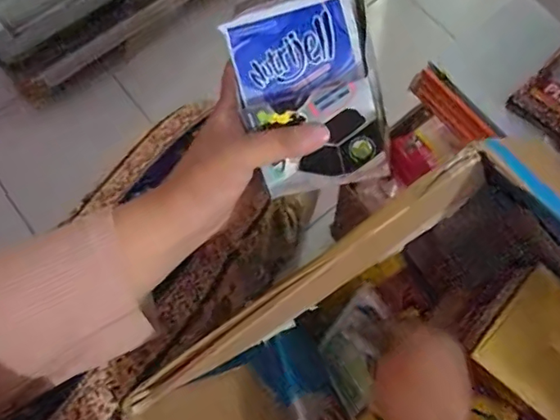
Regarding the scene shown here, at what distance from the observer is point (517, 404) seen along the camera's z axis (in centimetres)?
51.0

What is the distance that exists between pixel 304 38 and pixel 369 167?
0.291ft

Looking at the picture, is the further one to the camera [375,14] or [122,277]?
[375,14]

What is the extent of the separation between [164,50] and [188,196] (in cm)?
79.6

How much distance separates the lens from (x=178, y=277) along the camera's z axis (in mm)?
396

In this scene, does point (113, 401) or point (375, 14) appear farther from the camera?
point (375, 14)

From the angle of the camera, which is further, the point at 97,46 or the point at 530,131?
the point at 97,46

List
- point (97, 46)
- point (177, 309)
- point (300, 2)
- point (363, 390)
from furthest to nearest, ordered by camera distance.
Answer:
point (97, 46) > point (363, 390) > point (177, 309) > point (300, 2)

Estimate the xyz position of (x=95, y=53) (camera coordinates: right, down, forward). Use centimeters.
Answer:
(-35.1, -29.8, 99.0)

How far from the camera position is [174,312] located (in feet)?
1.284

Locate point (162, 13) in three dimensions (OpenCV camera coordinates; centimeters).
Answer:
(-22.6, -38.0, 99.7)

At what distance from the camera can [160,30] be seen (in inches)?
40.03

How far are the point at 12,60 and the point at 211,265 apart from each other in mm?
749

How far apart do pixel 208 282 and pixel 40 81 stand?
0.764m

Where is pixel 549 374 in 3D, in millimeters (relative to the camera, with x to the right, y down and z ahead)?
(227, 139, 432)

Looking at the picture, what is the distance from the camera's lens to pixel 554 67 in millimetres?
504

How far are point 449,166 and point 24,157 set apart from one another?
1.044 m

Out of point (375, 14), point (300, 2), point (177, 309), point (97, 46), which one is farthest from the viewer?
point (375, 14)

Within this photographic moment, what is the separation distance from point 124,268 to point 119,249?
1.4 cm

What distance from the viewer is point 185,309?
1.306 ft

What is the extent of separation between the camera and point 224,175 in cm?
32.3

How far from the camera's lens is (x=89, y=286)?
1.094 feet

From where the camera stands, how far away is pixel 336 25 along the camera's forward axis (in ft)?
1.001
